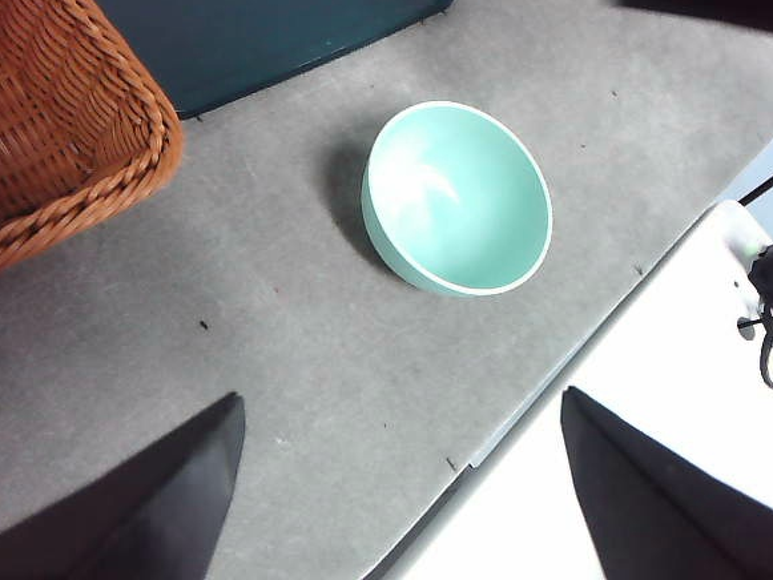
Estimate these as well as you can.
**Suppose you stand behind the camera facing the same way. Which shoulder, left or right, is the wicker basket at (77, 133) farther from?
(1) right
(2) left**
(1) right

**Which way, right or left, is the wrong direction to pan the camera to centre the wicker basket at (77, 133)?
(1) left
(2) right**
(2) right

